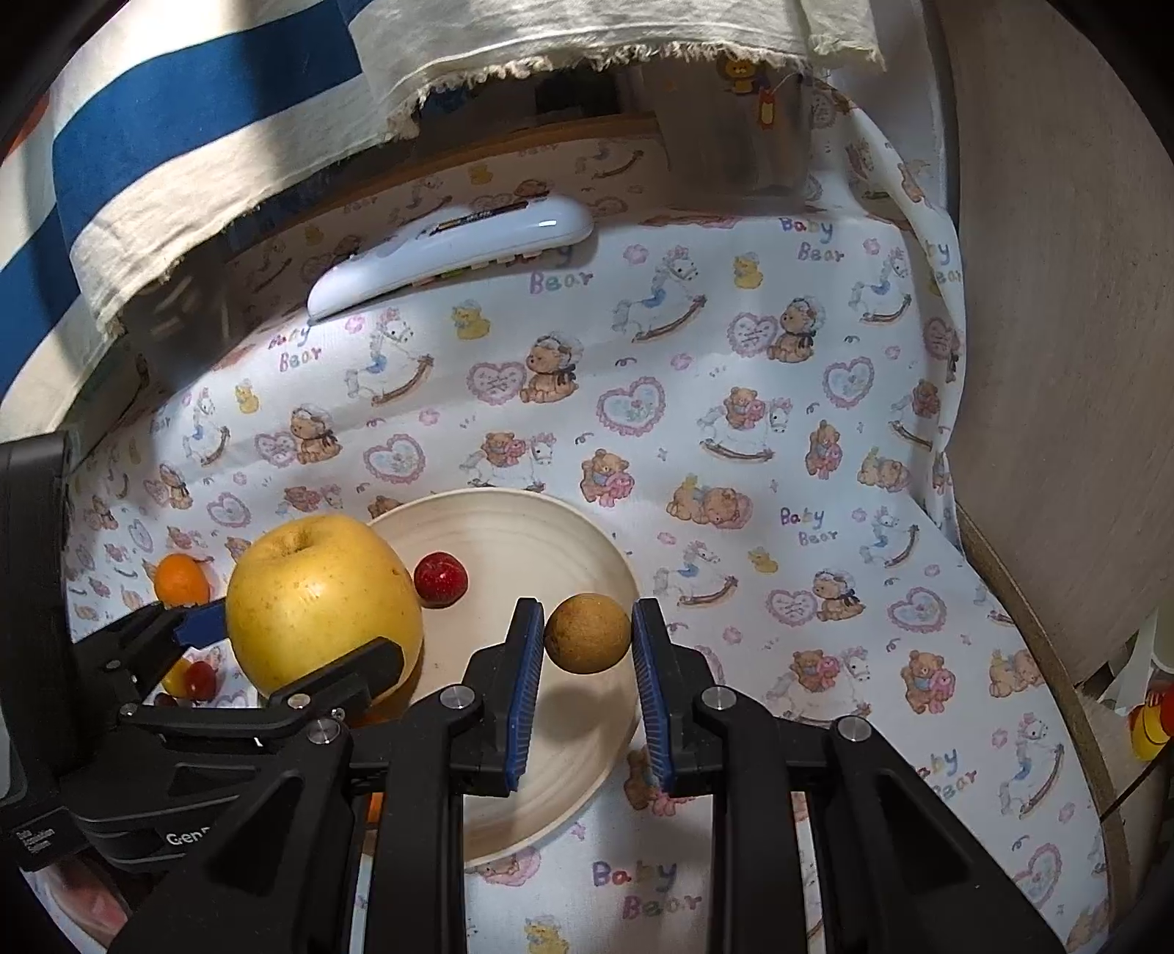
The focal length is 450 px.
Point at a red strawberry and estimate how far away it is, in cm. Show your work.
Location: (441, 578)
Endpoints: (432, 553), (449, 606)
Size in the image = √((449 - 432)² + (606 - 553)²) = 56 px
Real size ≈ 2.8 cm
Distance from the camera = focal length · real size / size in the image = 450 · 2.8 / 56 = 22.5 cm
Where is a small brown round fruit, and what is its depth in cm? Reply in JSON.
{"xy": [588, 633], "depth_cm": 11.3}
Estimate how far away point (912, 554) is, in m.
0.22
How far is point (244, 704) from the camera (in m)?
0.19
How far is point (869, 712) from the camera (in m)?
0.15
